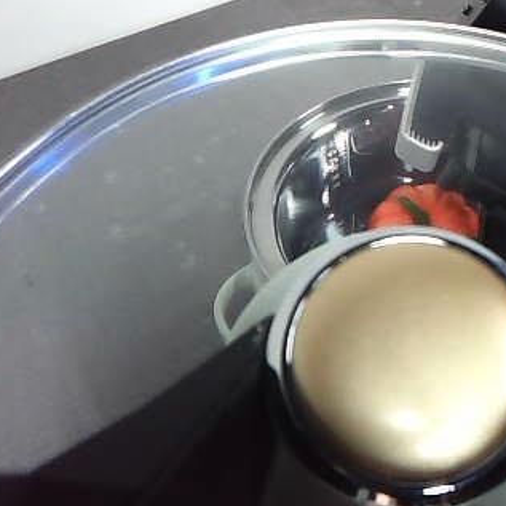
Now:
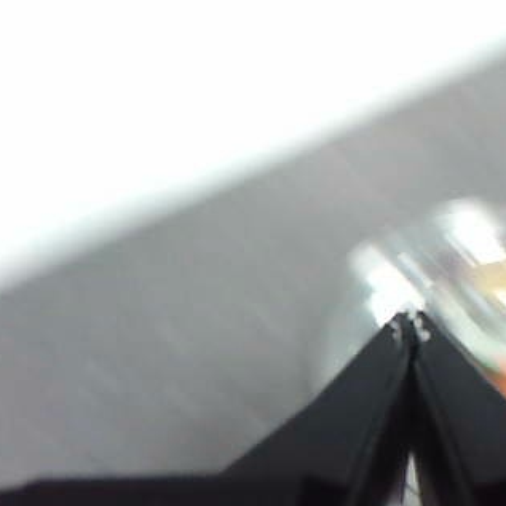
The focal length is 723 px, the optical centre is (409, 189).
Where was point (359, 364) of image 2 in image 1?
on the gripper
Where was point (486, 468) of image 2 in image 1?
on the gripper
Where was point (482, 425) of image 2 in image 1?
on the gripper
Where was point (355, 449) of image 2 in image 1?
on the gripper
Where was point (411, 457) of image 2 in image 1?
on the gripper
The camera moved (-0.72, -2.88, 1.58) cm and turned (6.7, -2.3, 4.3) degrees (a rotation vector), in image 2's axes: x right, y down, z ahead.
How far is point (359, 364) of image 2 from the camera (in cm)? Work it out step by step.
Match in image 1: it moves with the camera, so can't triangulate
Depth by eye ≈ 10.6 cm
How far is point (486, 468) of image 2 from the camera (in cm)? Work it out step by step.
Match in image 1: it moves with the camera, so can't triangulate
Depth by eye ≈ 7.8 cm
